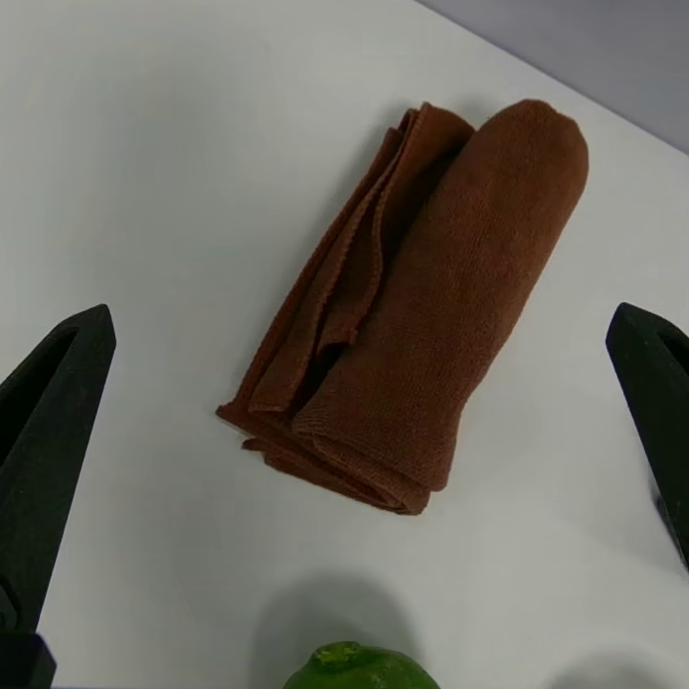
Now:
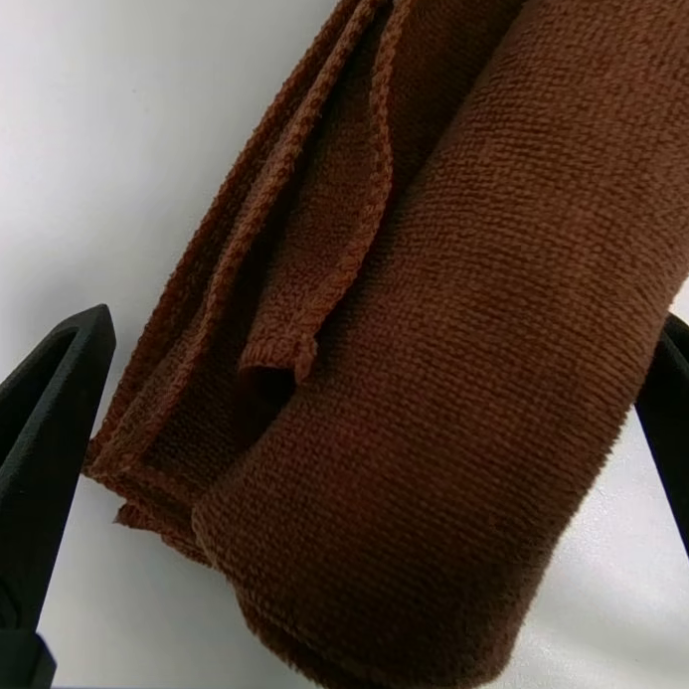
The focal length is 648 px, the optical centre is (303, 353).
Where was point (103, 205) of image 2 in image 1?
[214, 295]
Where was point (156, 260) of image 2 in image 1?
[243, 323]
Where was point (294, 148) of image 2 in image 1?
[326, 262]
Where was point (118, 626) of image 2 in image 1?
[226, 527]
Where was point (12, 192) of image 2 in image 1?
[165, 289]
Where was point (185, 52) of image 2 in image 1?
[255, 218]
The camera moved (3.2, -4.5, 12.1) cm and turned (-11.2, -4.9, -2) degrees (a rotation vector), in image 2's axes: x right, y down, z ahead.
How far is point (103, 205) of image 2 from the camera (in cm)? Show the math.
In image 1: (214, 295)
Lens distortion: small
With the camera's turn undone = (214, 295) rotated by (11.2, 4.9, 2) degrees = (272, 162)
Disparity in x = 272 - 103 = 169 px
Pixels from centre = 272 - 303 = -31 px
Depth = (focal length · move right - pixels from centre · move ahead) / disparity = (648 · 3.2 - (-31) · 12.1) / 169 = (2073.6 - (-375.1)) / 169 = 2448.7 / 169 = 14.5 cm
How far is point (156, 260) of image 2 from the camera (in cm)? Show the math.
In image 1: (243, 323)
Lens distortion: small
With the camera's turn undone = (243, 323) rotated by (11.2, 4.9, 2) degrees = (301, 192)
Disparity in x = 301 - 156 = 145 px
Pixels from centre = 301 - 303 = -2 px
Depth = (focal length · move right - pixels from centre · move ahead) / disparity = (648 · 3.2 - (-2) · 12.1) / 145 = (2073.6 - (-24.2)) / 145 = 2097.8 / 145 = 14.5 cm
